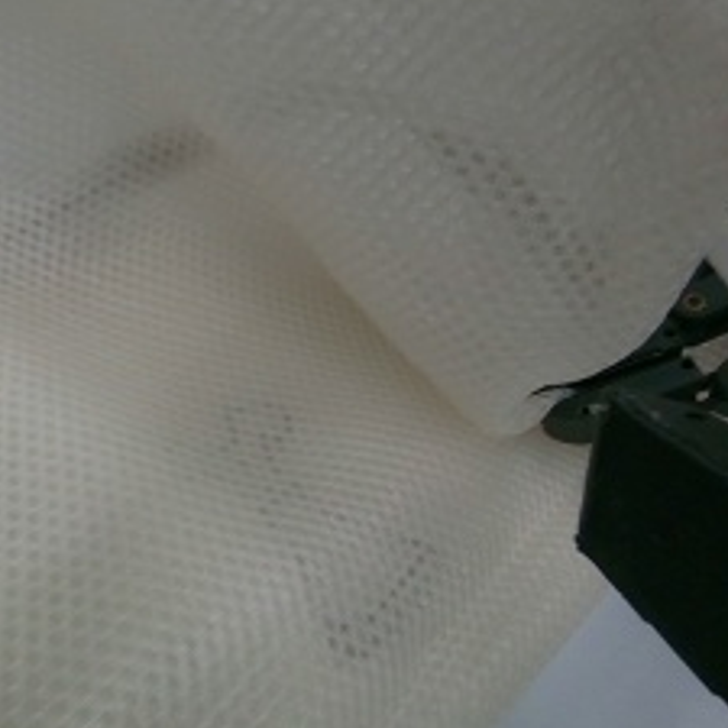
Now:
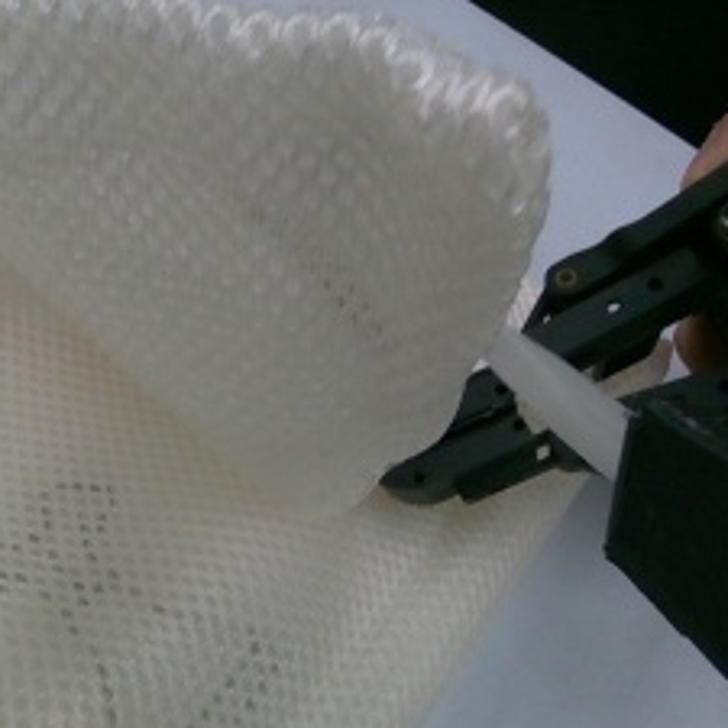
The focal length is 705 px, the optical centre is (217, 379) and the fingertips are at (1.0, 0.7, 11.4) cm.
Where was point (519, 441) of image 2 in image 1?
[688, 378]
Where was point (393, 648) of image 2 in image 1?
[546, 567]
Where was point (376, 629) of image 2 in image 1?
[530, 550]
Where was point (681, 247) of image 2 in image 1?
out of view
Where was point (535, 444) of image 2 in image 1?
[698, 387]
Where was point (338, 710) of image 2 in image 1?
[500, 611]
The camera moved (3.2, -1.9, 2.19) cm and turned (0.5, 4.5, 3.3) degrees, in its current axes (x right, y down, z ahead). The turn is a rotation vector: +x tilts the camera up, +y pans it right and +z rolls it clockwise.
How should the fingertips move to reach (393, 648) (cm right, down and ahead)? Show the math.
In image 1: (546, 567)
Lens distortion: small
With the camera's turn undone = (546, 567) rotated by (-0.5, -4.5, -3.3) degrees = (491, 550)
Disparity in x = 491 - 393 = 98 px
Pixels from centre = 491 - 217 = 274 px
Depth = (focal length · move right - pixels from centre · move ahead) / disparity = (705 · 3.2 - 274 · 2.19) / 98 = (2256 - 600.06) / 98 = 1655.94 / 98 = 16.9 cm
Right of the camera = (x - centre x) · depth / focal length = (393 - 217) · 16.9 / 705 = 4.2 cm
Down from the camera = (y - centre y) · depth / focal length = (648 - 379) · 16.9 / 705 = 6.4 cm
From the fingertips = (right, down, depth) - fingertips = (4.2, 6.4, 16.9) - (1.0, 0.7, 11.4) = (3.2, 5.7, 5.5) cm
Between the fingers? no
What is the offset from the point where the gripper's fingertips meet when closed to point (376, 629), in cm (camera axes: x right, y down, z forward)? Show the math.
In image 1: (530, 550)
Lens distortion: small
With the camera's turn undone = (530, 550) rotated by (-0.5, -4.5, -3.3) degrees = (475, 535)
Disparity in x = 475 - 376 = 99 px
Pixels from centre = 475 - 217 = 258 px
Depth = (focal length · move right - pixels from centre · move ahead) / disparity = (705 · 3.2 - 258 · 2.19) / 99 = (2256 - 565.02) / 99 = 1690.98 / 99 = 17.1 cm
Right of the camera = (x - centre x) · depth / focal length = (376 - 217) · 17.1 / 705 = 3.9 cm
Down from the camera = (y - centre y) · depth / focal length = (629 - 379) · 17.1 / 705 = 6.1 cm
From the fingertips = (right, down, depth) - fingertips = (3.9, 6.1, 17.1) - (1.0, 0.7, 11.4) = (2.9, 5.4, 5.7) cm
Between the fingers? no
